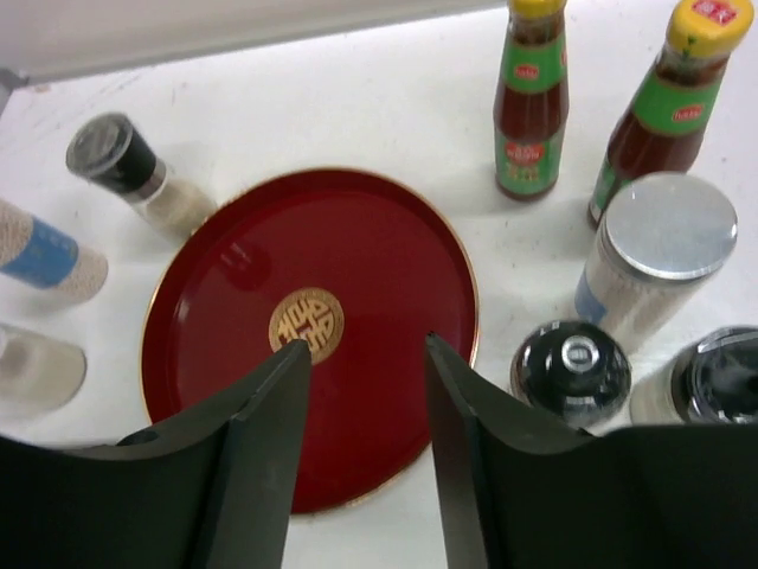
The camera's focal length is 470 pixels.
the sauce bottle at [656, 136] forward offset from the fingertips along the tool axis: 16 cm.
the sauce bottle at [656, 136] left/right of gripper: Right.
